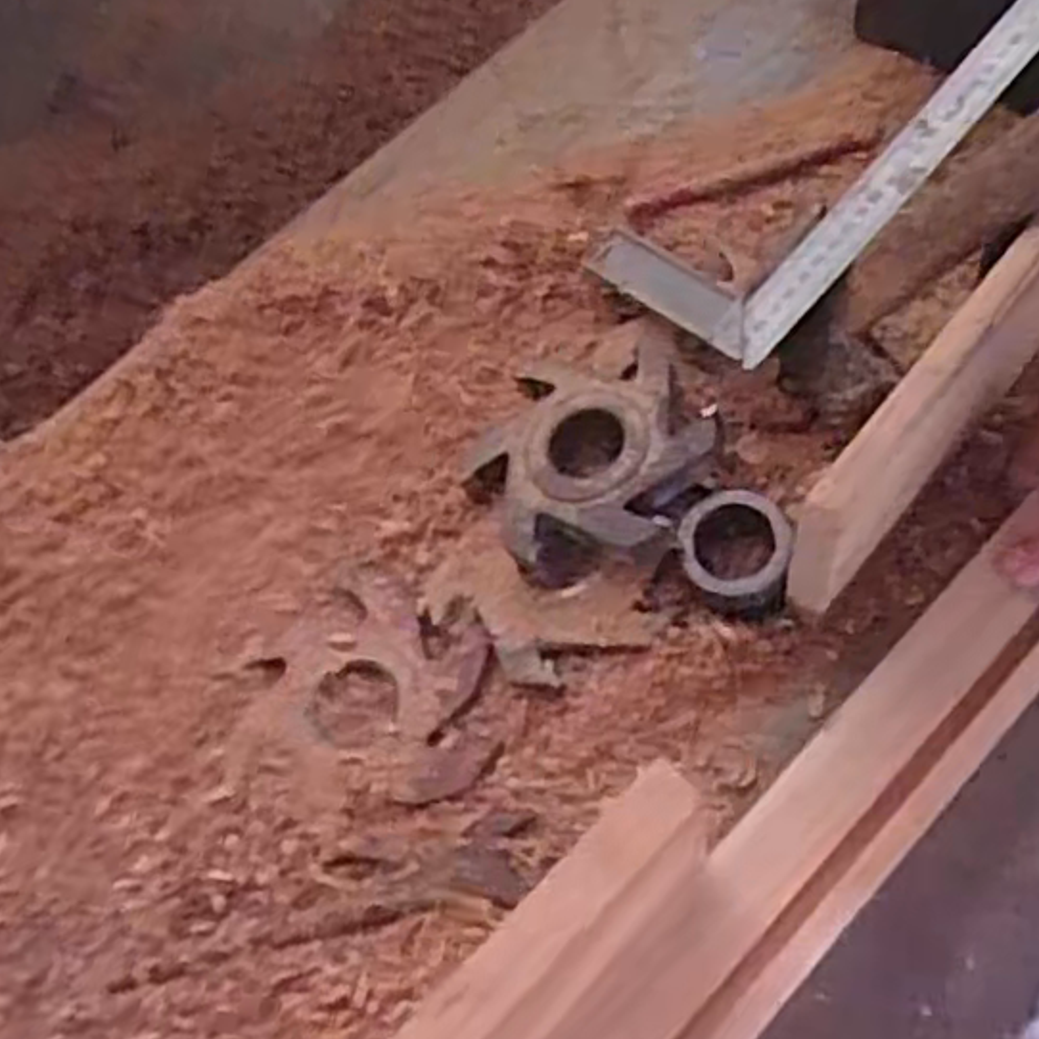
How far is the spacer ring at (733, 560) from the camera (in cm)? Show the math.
Edges: (733, 488), (733, 616)
Actual span ≈ 5.3 cm
Span in the image = 616 - 488 = 128 px
Focal length ≈ 1240 px
Distance from the camera = focal length × actual span / span in the image = 1240 × 5.3 / 128 = 51.3 cm
